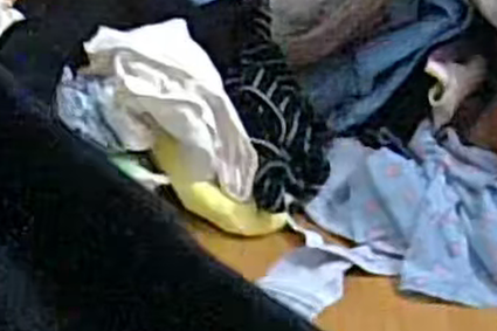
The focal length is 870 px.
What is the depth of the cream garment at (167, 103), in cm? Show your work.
Opposite edges: (157, 23), (244, 201)
Actual size: about 20.4 cm
Size in pixels = sqrt((244 - 157)^2 + (201 - 23)^2) = 198 px
Depth = focal length * actual size / size in pixels = 870 * 20.4 / 198 = 89.6 cm
